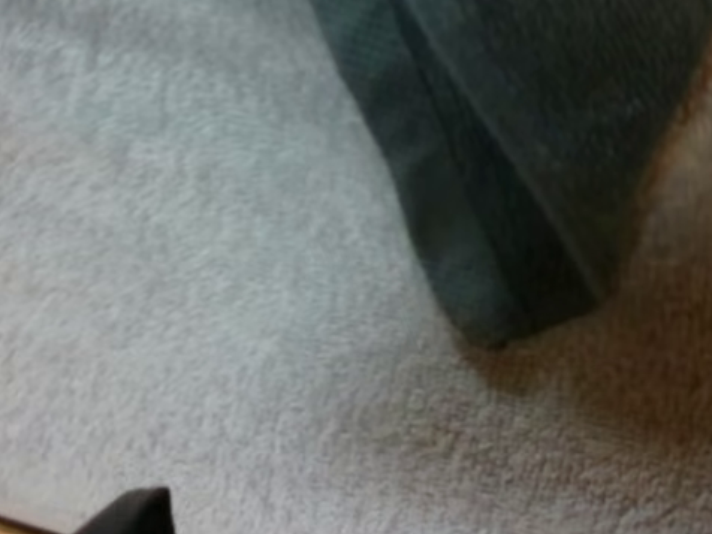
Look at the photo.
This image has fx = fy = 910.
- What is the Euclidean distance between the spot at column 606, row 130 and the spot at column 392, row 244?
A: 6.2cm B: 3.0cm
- A
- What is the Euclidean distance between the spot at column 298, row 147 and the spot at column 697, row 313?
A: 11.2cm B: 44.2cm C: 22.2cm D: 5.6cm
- A
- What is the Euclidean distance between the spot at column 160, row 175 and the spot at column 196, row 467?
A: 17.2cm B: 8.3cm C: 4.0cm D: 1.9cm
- B
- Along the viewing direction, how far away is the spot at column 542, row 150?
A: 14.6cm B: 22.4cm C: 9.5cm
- B
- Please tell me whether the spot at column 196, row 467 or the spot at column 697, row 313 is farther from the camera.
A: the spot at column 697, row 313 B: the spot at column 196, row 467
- B
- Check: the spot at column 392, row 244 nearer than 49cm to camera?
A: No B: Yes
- B
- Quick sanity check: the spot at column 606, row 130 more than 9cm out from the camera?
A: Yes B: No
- A
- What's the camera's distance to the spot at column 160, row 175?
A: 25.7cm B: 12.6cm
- A
